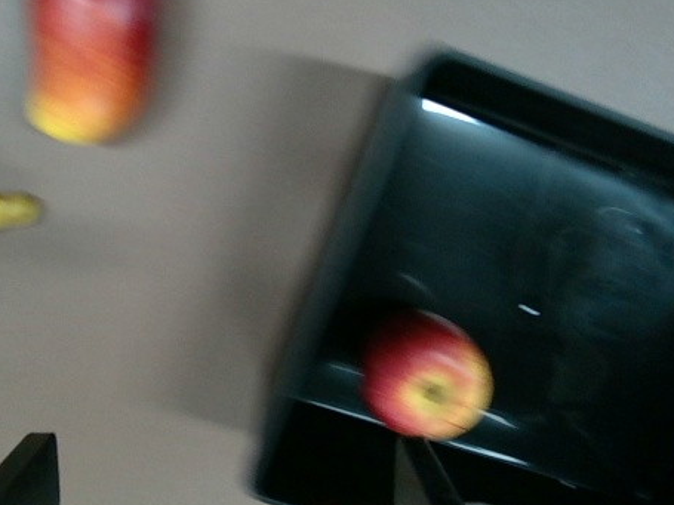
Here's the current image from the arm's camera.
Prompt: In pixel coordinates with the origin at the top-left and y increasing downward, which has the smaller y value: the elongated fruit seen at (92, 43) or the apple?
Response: the elongated fruit

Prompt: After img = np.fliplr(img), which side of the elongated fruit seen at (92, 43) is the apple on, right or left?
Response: left

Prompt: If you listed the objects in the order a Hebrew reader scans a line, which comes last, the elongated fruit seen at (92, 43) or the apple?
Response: the elongated fruit

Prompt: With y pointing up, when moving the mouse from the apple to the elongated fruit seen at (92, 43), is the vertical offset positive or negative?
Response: positive

